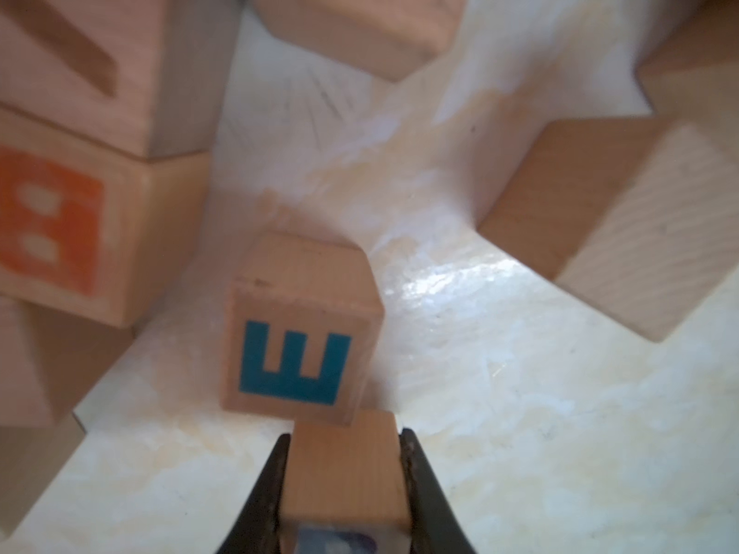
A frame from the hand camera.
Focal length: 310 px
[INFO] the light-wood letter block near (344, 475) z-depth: 3.0 in.
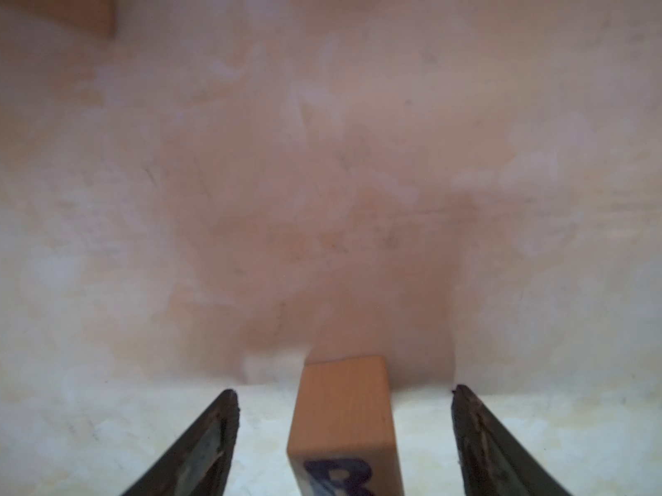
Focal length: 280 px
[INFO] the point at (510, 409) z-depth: 4.0 in.
